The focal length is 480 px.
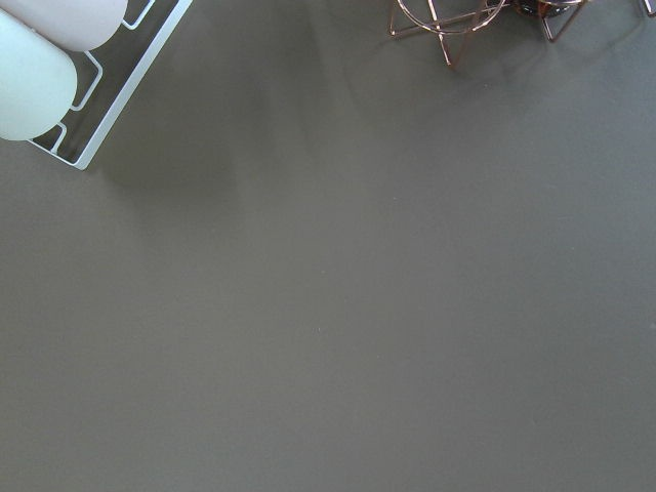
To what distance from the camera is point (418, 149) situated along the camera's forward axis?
1.325 ft

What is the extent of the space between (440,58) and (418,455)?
33.0 cm

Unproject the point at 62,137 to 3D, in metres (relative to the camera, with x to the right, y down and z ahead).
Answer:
(-0.233, -0.097, 0.415)

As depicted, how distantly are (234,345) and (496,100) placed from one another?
302 mm

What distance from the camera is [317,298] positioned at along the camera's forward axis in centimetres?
39.5

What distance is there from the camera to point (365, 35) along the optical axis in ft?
1.369

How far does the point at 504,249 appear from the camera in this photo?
391 millimetres

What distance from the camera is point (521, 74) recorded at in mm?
406

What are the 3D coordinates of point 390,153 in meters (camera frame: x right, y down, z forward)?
(0.052, -0.081, 0.405)

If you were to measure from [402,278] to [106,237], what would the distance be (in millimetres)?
255

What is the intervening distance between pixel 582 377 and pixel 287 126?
31.7cm

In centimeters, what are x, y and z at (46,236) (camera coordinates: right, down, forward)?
(-24.5, -1.1, 41.4)

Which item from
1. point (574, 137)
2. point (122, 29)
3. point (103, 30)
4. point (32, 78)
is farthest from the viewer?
point (122, 29)

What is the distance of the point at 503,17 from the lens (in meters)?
0.412

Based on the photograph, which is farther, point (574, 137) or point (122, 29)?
point (122, 29)

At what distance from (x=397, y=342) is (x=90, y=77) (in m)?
0.353

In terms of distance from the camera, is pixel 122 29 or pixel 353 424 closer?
pixel 353 424

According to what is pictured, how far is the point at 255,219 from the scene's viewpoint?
1.329ft

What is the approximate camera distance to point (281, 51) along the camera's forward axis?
420mm

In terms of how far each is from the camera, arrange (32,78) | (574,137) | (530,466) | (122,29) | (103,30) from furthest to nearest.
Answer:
(122,29) > (574,137) > (530,466) > (103,30) > (32,78)

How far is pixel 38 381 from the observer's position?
15.77 inches

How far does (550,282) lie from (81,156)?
0.408 m

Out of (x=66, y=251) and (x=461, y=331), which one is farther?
(x=66, y=251)
